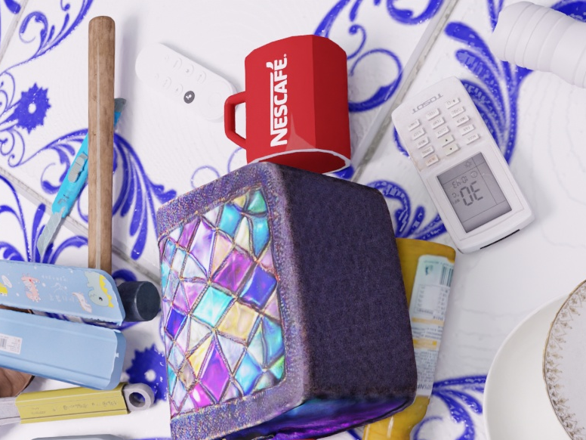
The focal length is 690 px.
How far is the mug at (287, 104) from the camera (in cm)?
60.3
